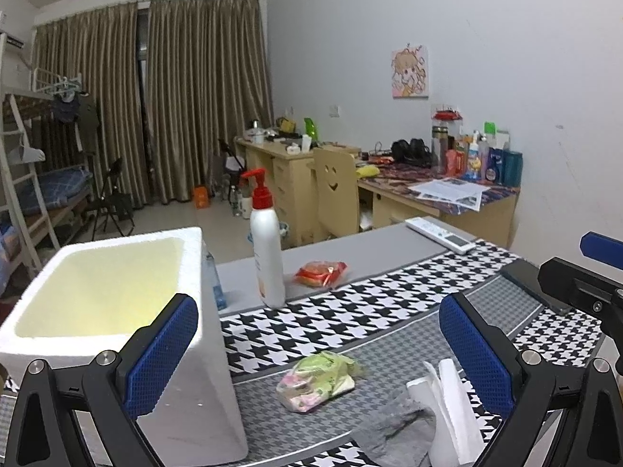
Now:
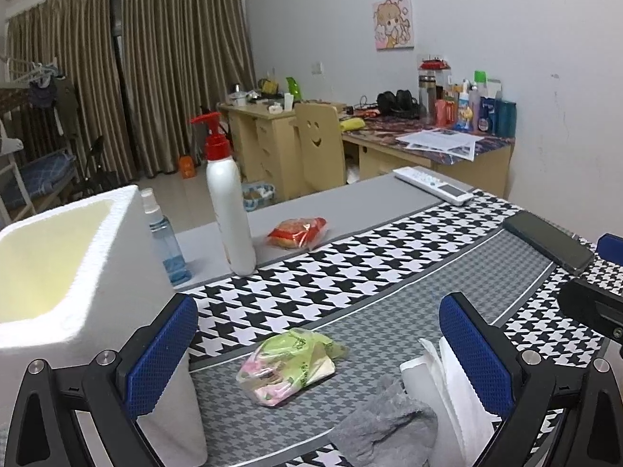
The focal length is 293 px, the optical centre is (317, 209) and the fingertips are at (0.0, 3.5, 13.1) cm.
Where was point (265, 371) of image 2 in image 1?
[300, 383]
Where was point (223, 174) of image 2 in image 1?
[266, 222]
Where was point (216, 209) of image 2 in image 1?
[257, 250]
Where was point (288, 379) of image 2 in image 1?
[318, 391]
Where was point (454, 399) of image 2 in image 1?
[450, 410]
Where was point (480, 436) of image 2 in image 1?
[471, 443]
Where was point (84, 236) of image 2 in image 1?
[147, 267]
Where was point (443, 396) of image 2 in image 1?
[441, 407]
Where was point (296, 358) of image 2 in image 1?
[326, 374]
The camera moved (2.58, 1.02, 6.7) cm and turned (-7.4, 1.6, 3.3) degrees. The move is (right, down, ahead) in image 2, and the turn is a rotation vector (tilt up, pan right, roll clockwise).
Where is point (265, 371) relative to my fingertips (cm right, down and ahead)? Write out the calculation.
In image 1: (300, 383)
Lens distortion: too large to triangulate
Depth ~ 20.1 cm
Right of the camera ~ -4.0 cm
Down from the camera ~ 12.6 cm
From the fingertips = (right, down, depth) - fingertips = (-4.0, 12.6, 20.1) - (0.0, 3.5, 13.1) = (-4.0, 9.1, 7.0) cm
Between the fingers? no
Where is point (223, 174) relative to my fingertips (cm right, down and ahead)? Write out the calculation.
In image 1: (266, 222)
Lens distortion: too large to triangulate
Depth ~ 30.5 cm
Right of the camera ~ -10.2 cm
Down from the camera ~ -3.8 cm
From the fingertips = (right, down, depth) - fingertips = (-10.2, -3.8, 30.5) - (0.0, 3.5, 13.1) = (-10.2, -7.3, 17.4) cm
Between the fingers? no
